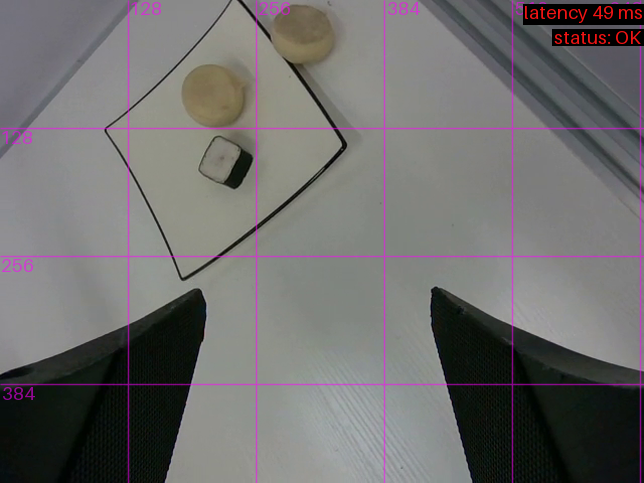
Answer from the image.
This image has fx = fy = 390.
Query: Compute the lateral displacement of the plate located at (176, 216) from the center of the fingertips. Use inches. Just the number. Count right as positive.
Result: -6.0
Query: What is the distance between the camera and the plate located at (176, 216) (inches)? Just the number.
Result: 16.9
